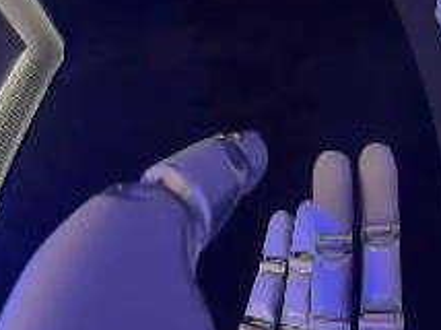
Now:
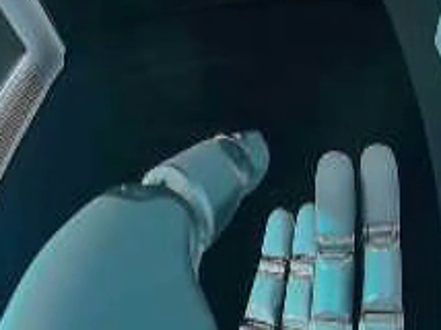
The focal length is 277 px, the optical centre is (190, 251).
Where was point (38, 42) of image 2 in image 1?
[37, 39]
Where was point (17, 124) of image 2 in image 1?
[19, 122]
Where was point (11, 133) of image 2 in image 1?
[13, 130]
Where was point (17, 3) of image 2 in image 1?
[14, 1]
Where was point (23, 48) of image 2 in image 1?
[22, 46]
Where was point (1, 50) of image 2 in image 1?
out of view
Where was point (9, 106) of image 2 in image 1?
[10, 104]
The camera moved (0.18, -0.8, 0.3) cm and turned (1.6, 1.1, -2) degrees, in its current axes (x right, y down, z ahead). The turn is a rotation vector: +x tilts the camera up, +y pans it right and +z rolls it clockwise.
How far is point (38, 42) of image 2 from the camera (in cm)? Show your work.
Same point in image 1: (37, 39)
Lens distortion: too large to triangulate
Estimated depth ~ 134.9 cm
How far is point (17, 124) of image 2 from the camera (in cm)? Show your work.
Same point in image 1: (19, 122)
Lens distortion: too large to triangulate
Estimated depth ~ 127.5 cm
